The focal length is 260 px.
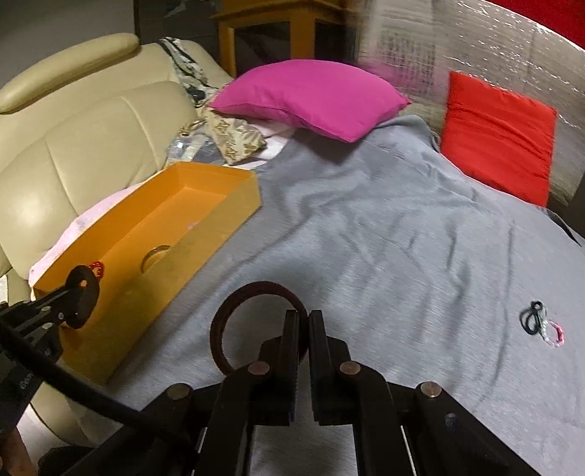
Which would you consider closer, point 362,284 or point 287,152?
point 362,284

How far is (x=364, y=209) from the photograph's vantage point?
415 mm

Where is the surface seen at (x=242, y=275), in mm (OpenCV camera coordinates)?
(-60, 45, 306)

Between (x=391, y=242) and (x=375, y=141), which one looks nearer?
(x=391, y=242)

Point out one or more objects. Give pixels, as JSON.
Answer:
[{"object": "dark red ring", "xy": [232, 315]}]

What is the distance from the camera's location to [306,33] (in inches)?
26.28

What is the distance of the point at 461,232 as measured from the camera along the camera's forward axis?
36.6 centimetres

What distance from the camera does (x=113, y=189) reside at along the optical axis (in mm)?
498

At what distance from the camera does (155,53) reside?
631 millimetres

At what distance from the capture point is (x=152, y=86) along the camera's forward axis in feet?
1.95

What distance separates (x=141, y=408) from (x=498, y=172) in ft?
2.93

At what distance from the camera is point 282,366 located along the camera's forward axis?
0.08 meters

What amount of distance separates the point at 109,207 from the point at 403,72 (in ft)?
3.30

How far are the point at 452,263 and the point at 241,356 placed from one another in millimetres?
300

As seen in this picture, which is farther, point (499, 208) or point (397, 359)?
point (499, 208)

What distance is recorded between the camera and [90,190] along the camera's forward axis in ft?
1.49

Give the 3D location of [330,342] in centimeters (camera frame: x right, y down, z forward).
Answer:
(1.5, 4.1, 9.5)

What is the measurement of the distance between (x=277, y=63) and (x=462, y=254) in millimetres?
576
